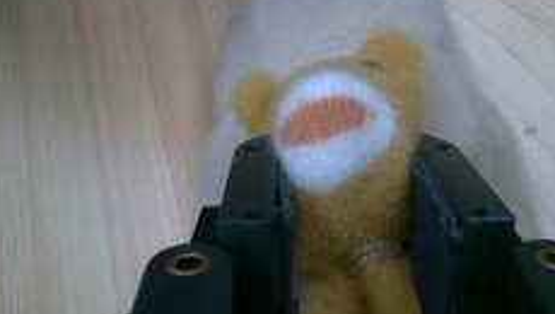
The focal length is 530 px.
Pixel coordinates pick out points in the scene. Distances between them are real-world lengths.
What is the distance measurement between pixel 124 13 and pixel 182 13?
26 millimetres

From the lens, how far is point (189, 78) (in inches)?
8.21

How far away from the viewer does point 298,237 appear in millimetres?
85

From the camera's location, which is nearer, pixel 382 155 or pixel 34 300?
pixel 382 155

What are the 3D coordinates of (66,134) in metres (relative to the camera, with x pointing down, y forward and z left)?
(-0.009, 0.207, 0.082)

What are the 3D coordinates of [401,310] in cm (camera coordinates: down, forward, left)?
(2.3, 8.0, -1.9)

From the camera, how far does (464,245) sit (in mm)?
68

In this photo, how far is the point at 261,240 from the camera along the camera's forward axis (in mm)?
70

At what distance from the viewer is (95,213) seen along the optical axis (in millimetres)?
191

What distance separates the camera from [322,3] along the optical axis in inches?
6.57

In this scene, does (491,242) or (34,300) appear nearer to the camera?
(491,242)

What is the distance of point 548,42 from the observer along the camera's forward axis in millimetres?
190

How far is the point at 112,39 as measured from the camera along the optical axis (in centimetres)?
22.2

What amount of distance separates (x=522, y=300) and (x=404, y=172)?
0.027m

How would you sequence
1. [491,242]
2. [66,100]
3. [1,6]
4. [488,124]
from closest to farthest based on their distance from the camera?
[491,242] < [488,124] < [66,100] < [1,6]

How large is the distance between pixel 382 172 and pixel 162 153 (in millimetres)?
130
